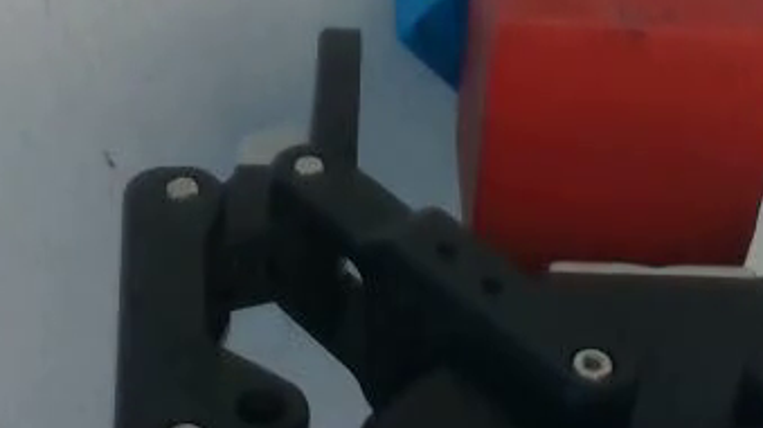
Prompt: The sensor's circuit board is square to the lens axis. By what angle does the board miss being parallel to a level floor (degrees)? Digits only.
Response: 34

